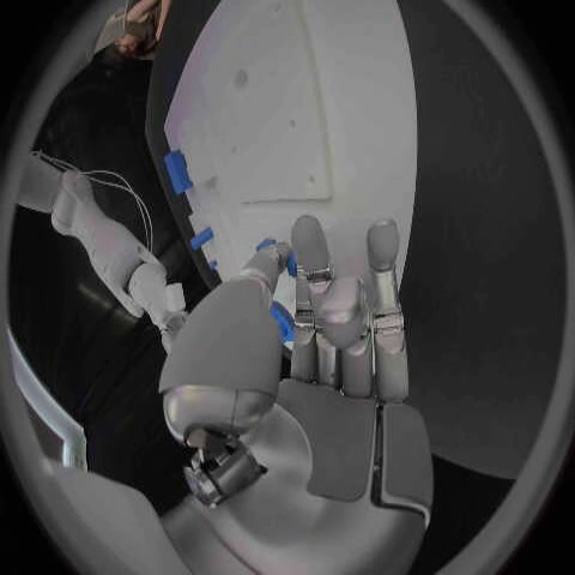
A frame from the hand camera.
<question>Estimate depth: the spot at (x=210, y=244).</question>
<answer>Approximately 11.0 inches</answer>
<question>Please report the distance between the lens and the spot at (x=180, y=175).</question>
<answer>Approximately 8.0 inches</answer>
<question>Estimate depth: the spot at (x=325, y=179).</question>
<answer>Approximately 3.5 inches</answer>
